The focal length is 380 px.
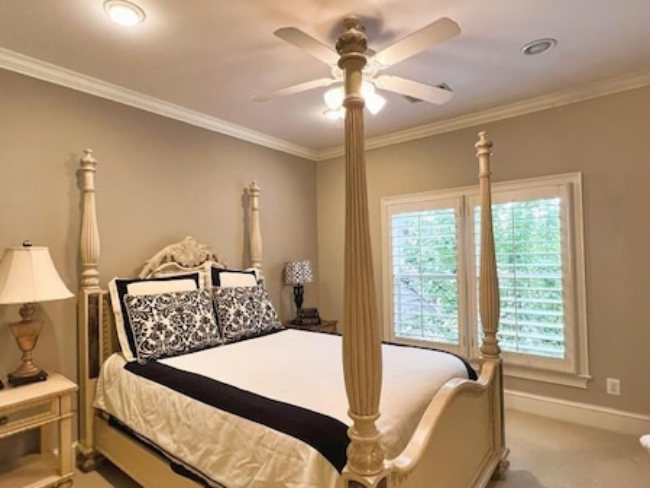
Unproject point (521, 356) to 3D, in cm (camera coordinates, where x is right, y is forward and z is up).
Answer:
(168, 335, -97)

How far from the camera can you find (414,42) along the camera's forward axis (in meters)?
1.72

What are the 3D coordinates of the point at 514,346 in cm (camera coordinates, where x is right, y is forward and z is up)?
(163, 337, -89)

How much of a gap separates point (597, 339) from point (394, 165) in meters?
2.36

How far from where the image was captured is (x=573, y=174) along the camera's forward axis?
3.14 m

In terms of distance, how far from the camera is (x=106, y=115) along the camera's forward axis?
9.25ft

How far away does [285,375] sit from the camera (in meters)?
2.02

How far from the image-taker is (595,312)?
10.1ft

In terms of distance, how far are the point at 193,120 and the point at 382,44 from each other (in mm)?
1837

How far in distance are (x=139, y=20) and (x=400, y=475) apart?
8.05ft

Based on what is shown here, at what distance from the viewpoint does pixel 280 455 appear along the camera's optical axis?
1425 millimetres

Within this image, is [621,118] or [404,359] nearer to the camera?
[404,359]

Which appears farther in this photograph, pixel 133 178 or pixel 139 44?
pixel 133 178

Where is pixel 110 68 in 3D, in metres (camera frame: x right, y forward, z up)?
(-1.45, 2.55, 1.17)

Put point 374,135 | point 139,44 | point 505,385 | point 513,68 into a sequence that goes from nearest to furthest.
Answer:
point 139,44
point 513,68
point 505,385
point 374,135

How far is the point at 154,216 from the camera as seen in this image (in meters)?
3.09

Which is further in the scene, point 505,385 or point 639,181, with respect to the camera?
point 505,385

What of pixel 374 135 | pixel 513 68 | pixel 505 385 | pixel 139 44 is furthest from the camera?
pixel 374 135

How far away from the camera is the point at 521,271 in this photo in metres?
3.32

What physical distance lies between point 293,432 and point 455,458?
907 millimetres

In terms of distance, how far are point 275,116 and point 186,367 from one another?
2308 mm

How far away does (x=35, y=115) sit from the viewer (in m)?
2.46

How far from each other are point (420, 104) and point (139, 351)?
2874 mm
